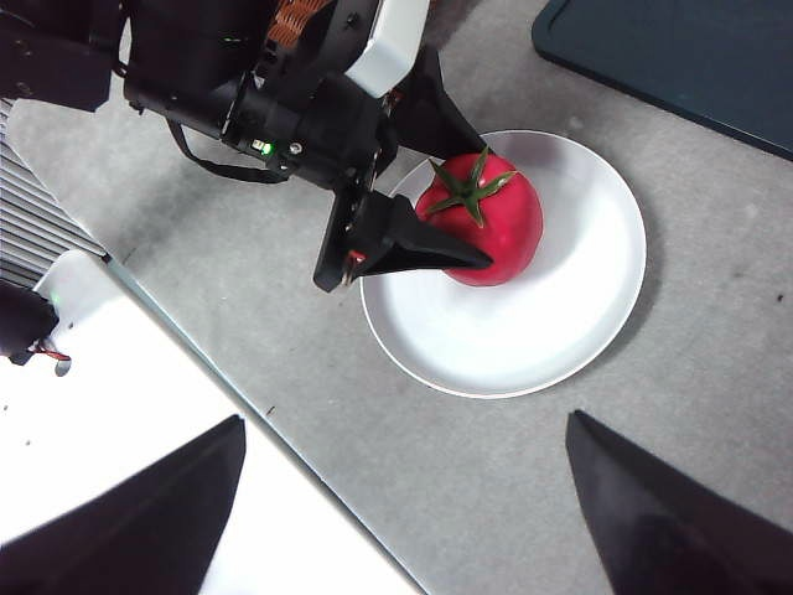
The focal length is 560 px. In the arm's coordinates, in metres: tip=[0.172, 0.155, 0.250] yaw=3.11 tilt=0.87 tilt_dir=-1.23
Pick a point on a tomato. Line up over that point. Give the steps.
Tomato: pixel (485, 231)
Where the gripper would land: (566, 502)
Offset right in the image ~ -0.019 m
Offset up in the image ~ 0.140 m
Image right, in the arm's axes = (cos(yaw), sin(yaw)) = (cos(3.11), sin(3.11)) = (-1.000, 0.032)
Image up, in the arm's axes = (-sin(yaw), cos(yaw)) = (-0.032, -1.000)
Move = offset right * image right + offset up * image up = -0.019 * (-1.000, 0.032) + 0.140 * (-0.032, -1.000) = (0.015, -0.141) m
New position = tip + move = (0.172, 0.155) + (0.015, -0.141) = (0.187, 0.014) m
Length of the move = sqrt(0.015**2 + (-0.141)**2) = 0.142 m
Lined up to begin with (within 0.02 m)? 0.142 >= 0.02, so no
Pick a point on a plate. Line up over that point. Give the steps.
Plate: pixel (558, 335)
Where the gripper would land: (566, 502)
Offset right in the image ~ 0.007 m
Offset up in the image ~ 0.095 m
Image right, in the arm's axes = (cos(yaw), sin(yaw)) = (cos(3.11), sin(3.11)) = (-1.000, 0.032)
Image up, in the arm's axes = (-sin(yaw), cos(yaw)) = (-0.032, -1.000)
Move = offset right * image right + offset up * image up = 0.007 * (-1.000, 0.032) + 0.095 * (-0.032, -1.000) = (-0.010, -0.095) m
New position = tip + move = (0.172, 0.155) + (-0.010, -0.095) = (0.162, 0.060) m
Length of the move = sqrt((-0.010)**2 + (-0.095)**2) = 0.096 m
Lined up to begin with (within 0.02 m)? 0.096 >= 0.02, so no
